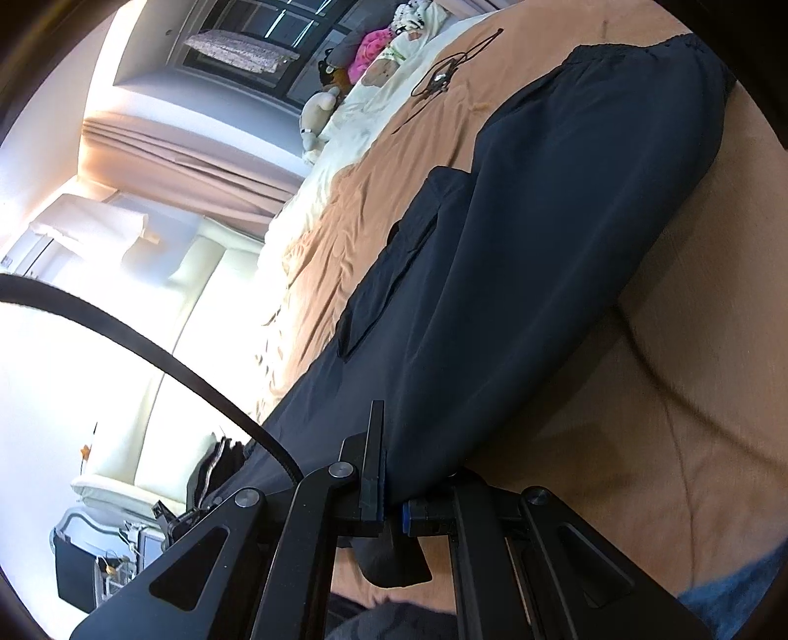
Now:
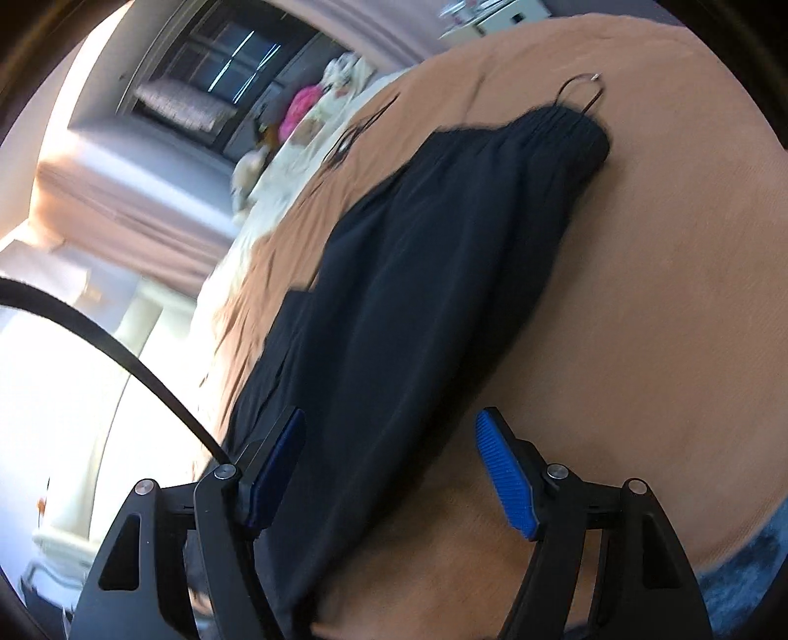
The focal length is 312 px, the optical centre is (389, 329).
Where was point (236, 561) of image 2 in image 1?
on the gripper
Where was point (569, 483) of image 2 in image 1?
on the gripper
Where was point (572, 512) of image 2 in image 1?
on the gripper
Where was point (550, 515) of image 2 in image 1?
on the gripper
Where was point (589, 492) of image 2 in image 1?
on the gripper
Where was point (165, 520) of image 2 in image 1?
on the gripper
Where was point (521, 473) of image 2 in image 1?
on the gripper
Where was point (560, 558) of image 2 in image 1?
on the gripper
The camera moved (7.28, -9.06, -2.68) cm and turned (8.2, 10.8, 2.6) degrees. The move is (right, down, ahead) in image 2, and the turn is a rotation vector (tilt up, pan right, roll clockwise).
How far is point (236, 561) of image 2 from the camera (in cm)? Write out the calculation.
In image 1: it moves with the camera, so can't triangulate
Depth by eye ≈ 4.3 cm
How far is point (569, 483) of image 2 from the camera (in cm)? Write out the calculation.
In image 1: it moves with the camera, so can't triangulate
Depth by eye ≈ 6.5 cm
